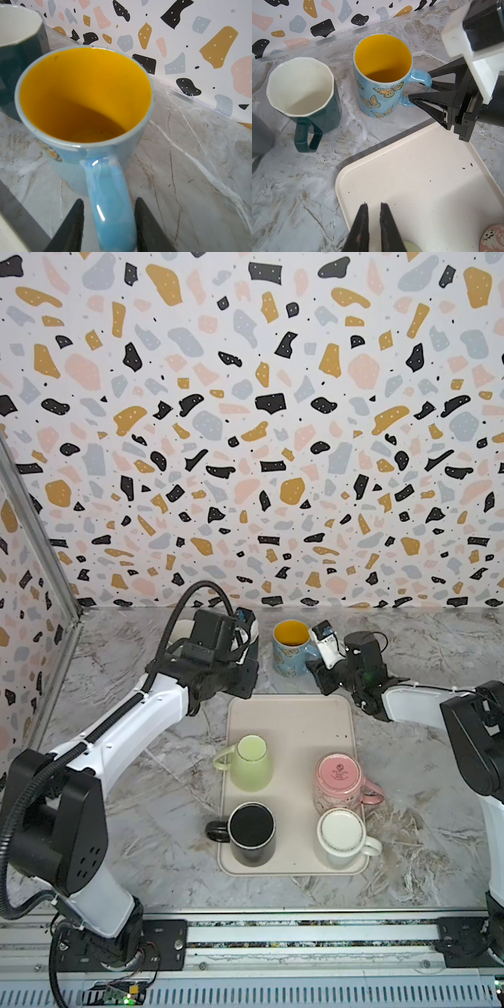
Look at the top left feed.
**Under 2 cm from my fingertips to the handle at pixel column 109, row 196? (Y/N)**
N

